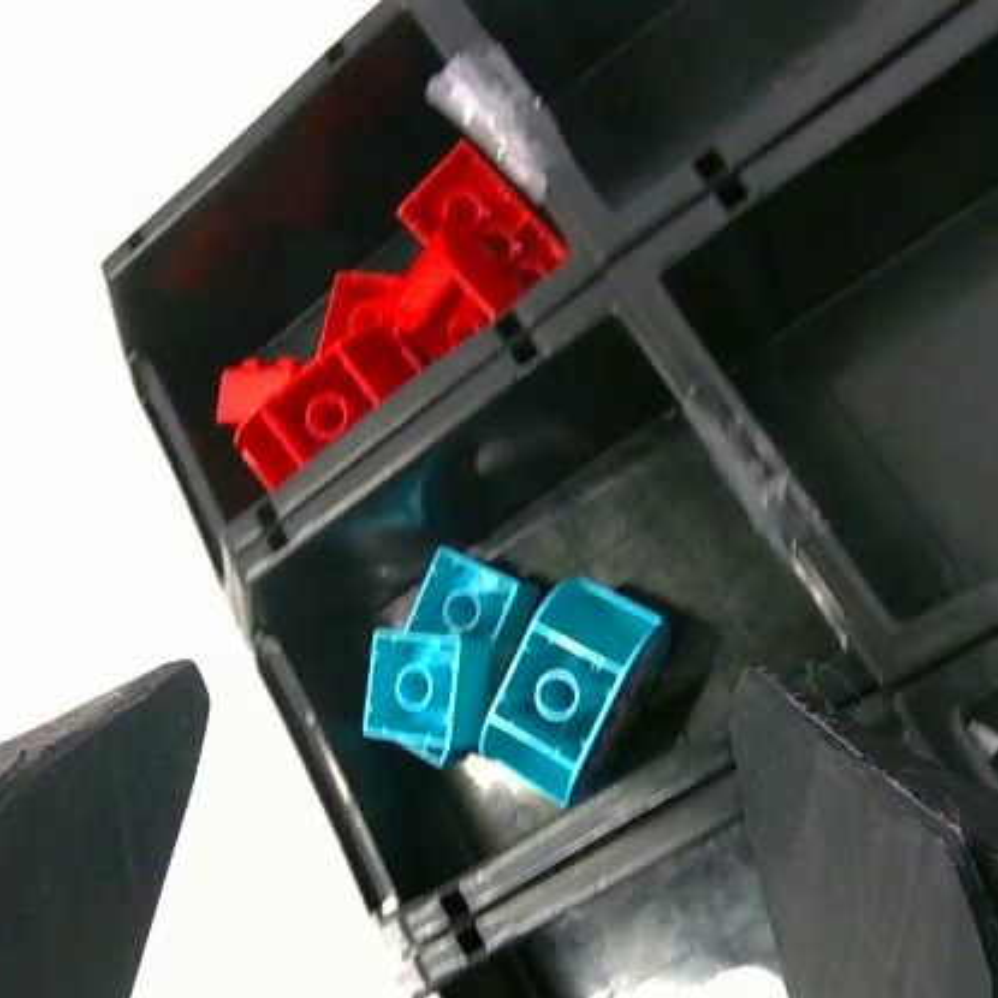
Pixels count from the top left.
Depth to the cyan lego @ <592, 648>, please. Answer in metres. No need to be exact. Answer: About 0.27 m
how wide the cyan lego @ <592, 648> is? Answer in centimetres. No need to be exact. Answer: About 3 cm
